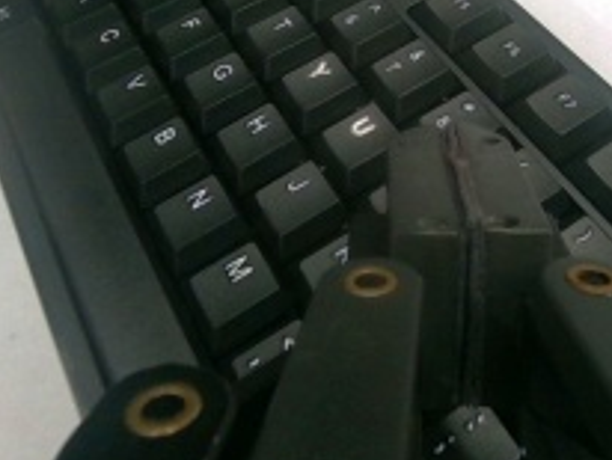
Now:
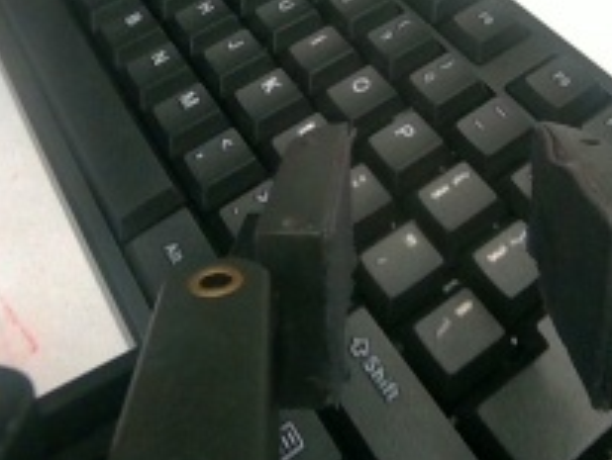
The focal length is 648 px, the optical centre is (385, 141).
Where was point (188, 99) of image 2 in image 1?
[237, 268]
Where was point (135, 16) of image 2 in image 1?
[167, 131]
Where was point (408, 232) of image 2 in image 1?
out of view
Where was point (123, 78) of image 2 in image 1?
[151, 223]
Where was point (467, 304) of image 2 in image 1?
out of view
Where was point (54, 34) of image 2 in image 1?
[65, 149]
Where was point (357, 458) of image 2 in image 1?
out of view
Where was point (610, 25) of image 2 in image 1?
out of view
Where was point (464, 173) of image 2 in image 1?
out of view
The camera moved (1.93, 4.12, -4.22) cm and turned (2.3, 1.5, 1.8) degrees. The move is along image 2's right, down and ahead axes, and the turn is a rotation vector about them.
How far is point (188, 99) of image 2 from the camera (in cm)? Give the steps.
Match in image 1: (237, 268)
Lens distortion: small
With the camera's turn undone = (237, 268) rotated by (-2.3, -1.5, -1.8) degrees = (222, 301)
Parallax in y = 301 − 99 = 202 px
Pixels from centre = 301 − 141 = 160 px
Depth = (focal length × move down − pixels from centre × move ahead) / parallax = (648 × 4.12 − 160 × (-4.22)) / 202 = (2669.76 − (-675.2)) / 202 = 3344.96 / 202 = 16.6 cm
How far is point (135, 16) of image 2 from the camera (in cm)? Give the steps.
Match in image 1: (167, 131)
Lens distortion: small
With the camera's turn undone = (167, 131) rotated by (-2.3, -1.5, -1.8) degrees = (148, 164)
Parallax in y = 164 − 16 = 148 px
Pixels from centre = 164 − 141 = 23 px
Depth = (focal length × move down − pixels from centre × move ahead) / parallax = (648 × 4.12 − 23 × (-4.22)) / 148 = (2669.76 − (-97.06)) / 148 = 2766.82 / 148 = 18.7 cm
